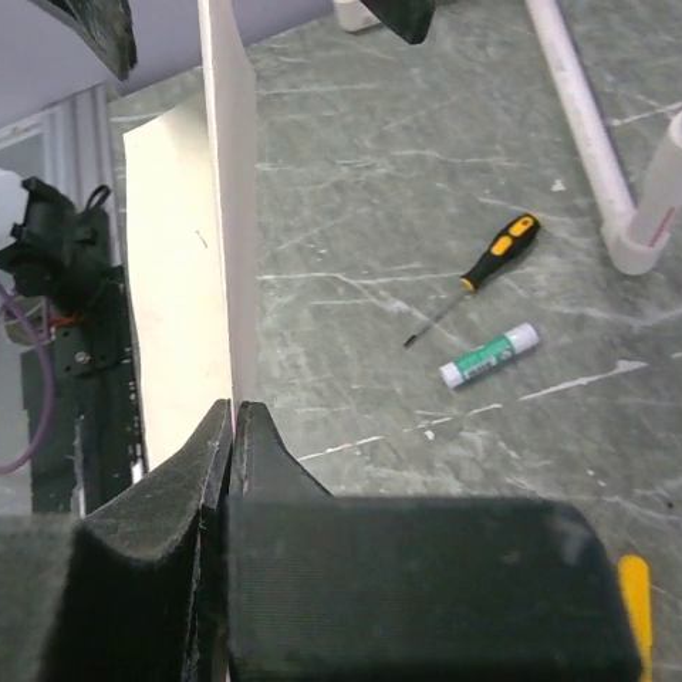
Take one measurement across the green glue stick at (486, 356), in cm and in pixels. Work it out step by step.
Real size ≈ 8.5 cm
Endpoints: (443, 379), (537, 331)
Apparent size = √((537 − 443)² + (379 − 331)²) = 106 px
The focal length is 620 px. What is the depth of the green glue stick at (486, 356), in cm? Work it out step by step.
Depth = focal length × real size ÷ apparent size = 620 × 8.5 ÷ 106 = 49.7 cm
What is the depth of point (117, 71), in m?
0.153
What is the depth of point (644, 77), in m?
0.577
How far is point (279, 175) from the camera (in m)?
0.657
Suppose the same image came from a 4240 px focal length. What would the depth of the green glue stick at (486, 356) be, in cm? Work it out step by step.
Depth = focal length × real size ÷ apparent size = 4240 × 8.5 ÷ 106 = 340.0 cm
